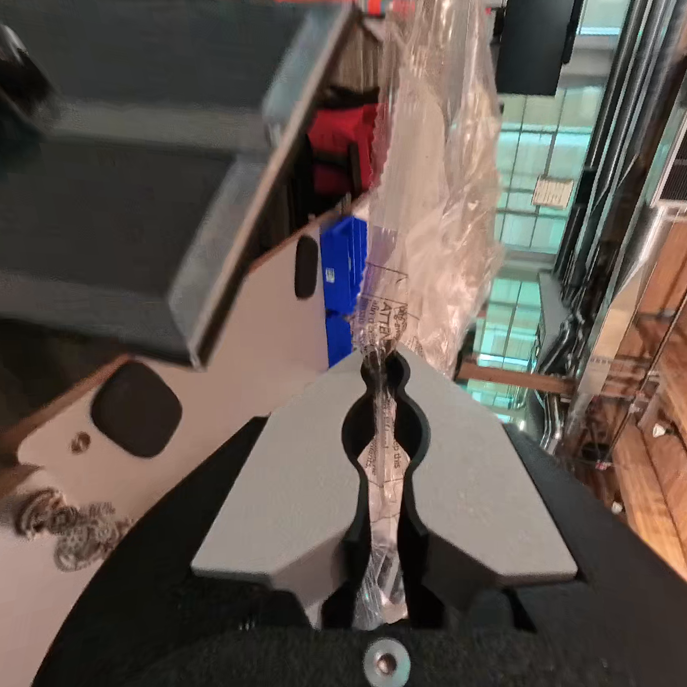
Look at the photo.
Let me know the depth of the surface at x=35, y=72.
Its depth is about 24.8 cm.
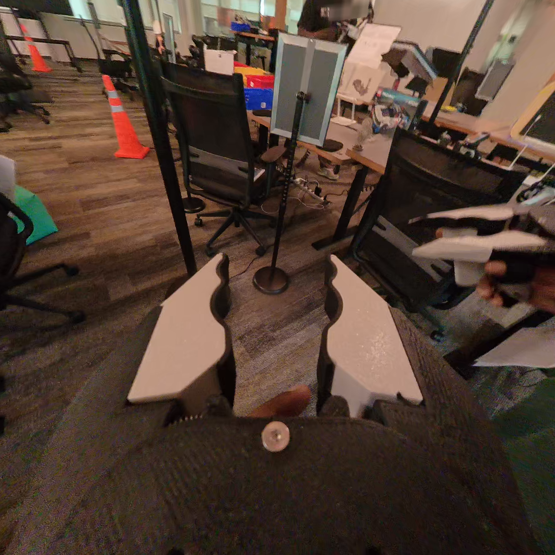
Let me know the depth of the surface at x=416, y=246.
Its depth is about 101.5 cm.
